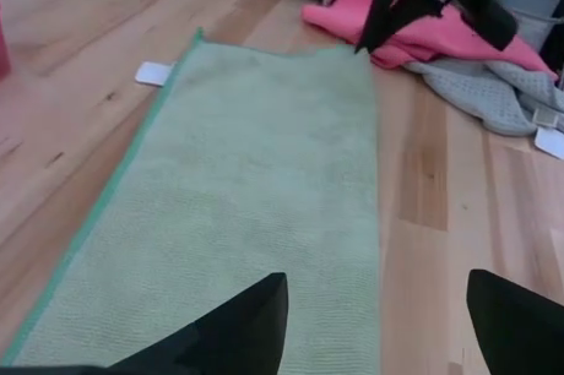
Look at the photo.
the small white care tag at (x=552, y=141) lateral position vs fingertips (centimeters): 21.1 to the right
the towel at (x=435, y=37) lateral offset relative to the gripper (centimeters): 9.4 to the right
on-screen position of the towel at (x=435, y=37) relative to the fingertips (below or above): above
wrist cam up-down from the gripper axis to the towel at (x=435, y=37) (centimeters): 9.6 up
